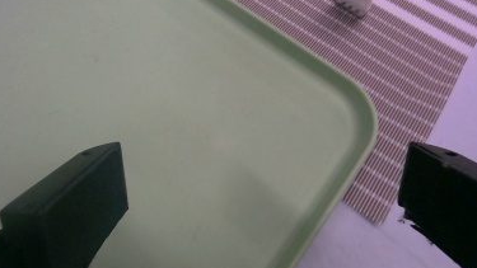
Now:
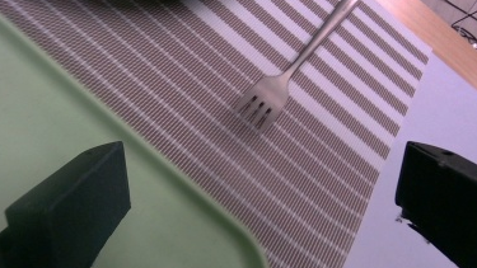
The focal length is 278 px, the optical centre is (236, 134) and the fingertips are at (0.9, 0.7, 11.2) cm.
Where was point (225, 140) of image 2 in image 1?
[324, 34]
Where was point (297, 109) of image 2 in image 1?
[380, 13]
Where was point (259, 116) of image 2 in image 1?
[349, 18]
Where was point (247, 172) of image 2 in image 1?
[344, 54]
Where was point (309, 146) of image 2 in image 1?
[395, 38]
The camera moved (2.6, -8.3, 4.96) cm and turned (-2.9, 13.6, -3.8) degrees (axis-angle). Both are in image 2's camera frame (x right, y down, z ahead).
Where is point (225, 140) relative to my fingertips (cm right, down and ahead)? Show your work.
Same point in image 1: (324, 34)
Lens distortion: small
Corrected for the turn = (324, 34) rotated by (2.9, -13.6, 3.8) degrees = (263, 27)
Disparity in y = 27 - 140 = -113 px
Pixels from centre = 27 - 134 = -107 px
Depth = (focal length * move down - pixels from centre * move ahead) / disparity = (278 * (-8.3) - (-107) * 4.96) / (-113) = (-2307.4 - (-530.72)) / (-113) = -1776.68 / (-113) = 15.7 cm
Right of the camera = (x - centre x) * depth / focal length = (225 - 236) * 15.7 / 278 = -0.6 cm
Down from the camera = (y - centre y) * depth / focal length = (140 - 134) * 15.7 / 278 = 0.3 cm
Offset = (right, down, depth) - fingertips = (-0.6, 0.3, 15.7) - (0.9, 0.7, 11.2) = (-1.5, -0.4, 4.5) cm
Between the fingers? no
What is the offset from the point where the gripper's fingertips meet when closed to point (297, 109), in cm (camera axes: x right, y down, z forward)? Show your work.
Same point in image 1: (380, 13)
Lens distortion: small
Corrected for the turn = (380, 13) rotated by (2.9, -13.6, 3.8) degrees = (314, 15)
Disparity in y = 15 - 109 = -94 px
Pixels from centre = 15 - 134 = -119 px
Depth = (focal length * move down - pixels from centre * move ahead) / disparity = (278 * (-8.3) - (-119) * 4.96) / (-94) = (-2307.4 - (-590.24)) / (-94) = -1717.16 / (-94) = 18.3 cm
Right of the camera = (x - centre x) * depth / focal length = (297 - 236) * 18.3 / 278 = 4.0 cm
Down from the camera = (y - centre y) * depth / focal length = (109 - 134) * 18.3 / 278 = -1.6 cm
Offset = (right, down, depth) - fingertips = (4.0, -1.6, 18.3) - (0.9, 0.7, 11.2) = (3.1, -2.3, 7.1) cm
Between the fingers? no
